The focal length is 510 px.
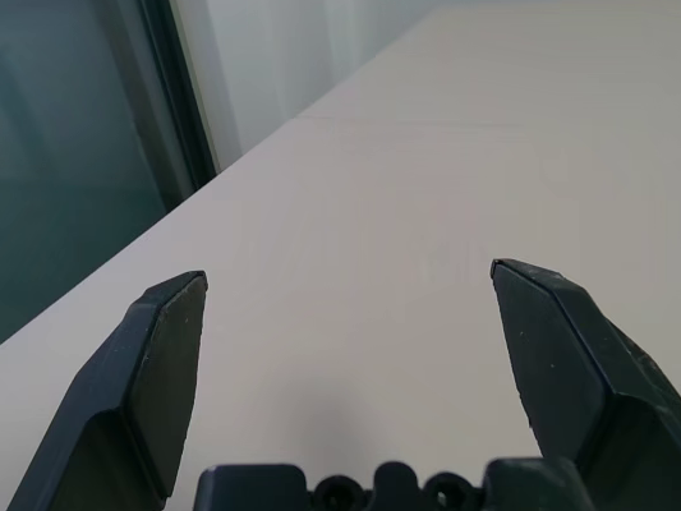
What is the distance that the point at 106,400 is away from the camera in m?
0.076

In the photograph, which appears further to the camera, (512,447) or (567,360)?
(512,447)

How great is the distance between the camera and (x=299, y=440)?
20.9 cm

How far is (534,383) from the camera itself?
10.4 cm

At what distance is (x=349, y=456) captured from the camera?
200 mm

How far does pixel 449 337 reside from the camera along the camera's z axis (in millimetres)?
252

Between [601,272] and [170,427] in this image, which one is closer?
[170,427]

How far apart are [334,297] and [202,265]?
99mm

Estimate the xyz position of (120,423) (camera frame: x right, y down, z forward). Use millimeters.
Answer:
(-34, 26, 76)

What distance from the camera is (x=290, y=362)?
0.815ft

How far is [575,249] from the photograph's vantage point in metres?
0.305

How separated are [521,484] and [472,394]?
0.166m

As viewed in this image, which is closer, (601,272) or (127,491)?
(127,491)

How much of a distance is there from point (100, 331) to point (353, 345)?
0.478 feet

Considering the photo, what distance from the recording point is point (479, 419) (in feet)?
0.688

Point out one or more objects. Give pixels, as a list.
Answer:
- dark glass panel (22,174)

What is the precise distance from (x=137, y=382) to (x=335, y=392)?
15.8cm

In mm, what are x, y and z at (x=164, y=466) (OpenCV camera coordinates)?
(-31, 38, 88)
